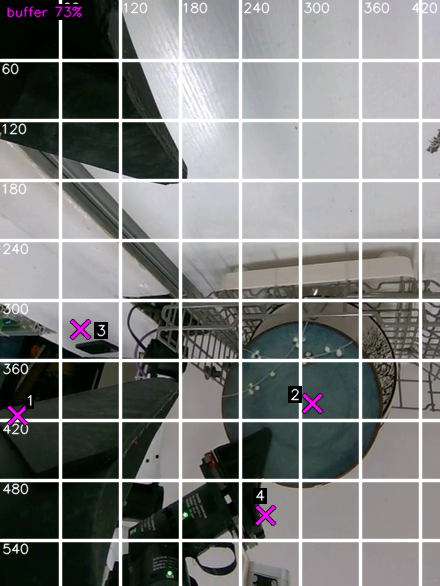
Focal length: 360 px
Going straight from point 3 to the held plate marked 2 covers 75.1 cm.
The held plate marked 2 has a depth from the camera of 46.7 cm.
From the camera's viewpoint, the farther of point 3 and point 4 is point 3.
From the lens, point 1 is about 10.2 cm away.
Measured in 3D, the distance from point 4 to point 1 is 85.2 cm.
